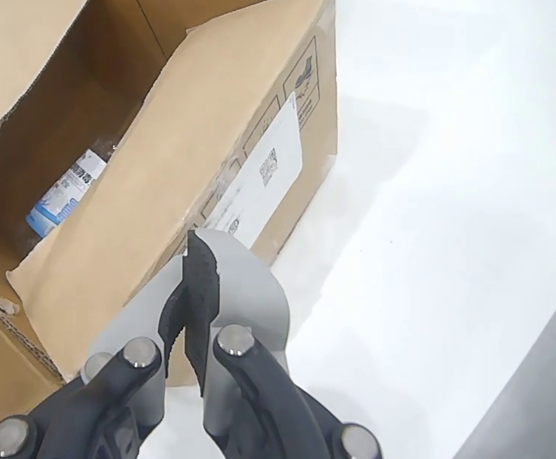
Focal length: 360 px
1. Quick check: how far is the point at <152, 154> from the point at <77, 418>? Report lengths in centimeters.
16.2 centimeters
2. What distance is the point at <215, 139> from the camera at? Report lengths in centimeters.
17.9 centimeters
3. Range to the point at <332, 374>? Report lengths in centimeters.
27.2 centimeters
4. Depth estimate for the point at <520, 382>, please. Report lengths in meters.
0.789 meters
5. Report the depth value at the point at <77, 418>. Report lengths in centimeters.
6.0 centimeters
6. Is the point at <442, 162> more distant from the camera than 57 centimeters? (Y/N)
N
